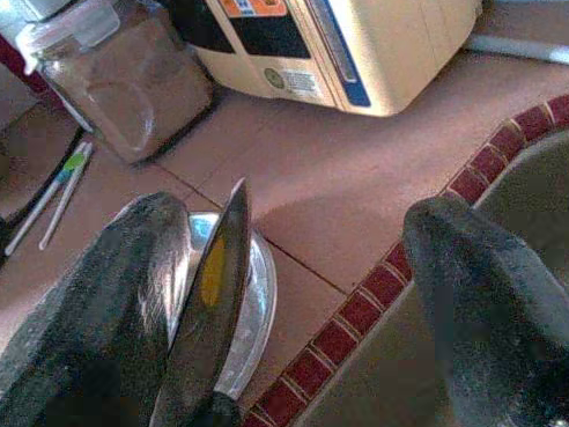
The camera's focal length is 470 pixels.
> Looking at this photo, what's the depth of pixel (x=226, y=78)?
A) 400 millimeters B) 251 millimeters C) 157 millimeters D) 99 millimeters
A
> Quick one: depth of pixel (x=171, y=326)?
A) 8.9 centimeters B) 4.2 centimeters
A
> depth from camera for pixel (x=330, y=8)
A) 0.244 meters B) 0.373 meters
A
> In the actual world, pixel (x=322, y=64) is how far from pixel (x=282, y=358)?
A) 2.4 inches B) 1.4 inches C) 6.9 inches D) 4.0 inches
C
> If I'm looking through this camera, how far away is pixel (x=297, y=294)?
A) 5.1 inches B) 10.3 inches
B
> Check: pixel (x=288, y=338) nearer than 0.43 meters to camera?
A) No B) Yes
B
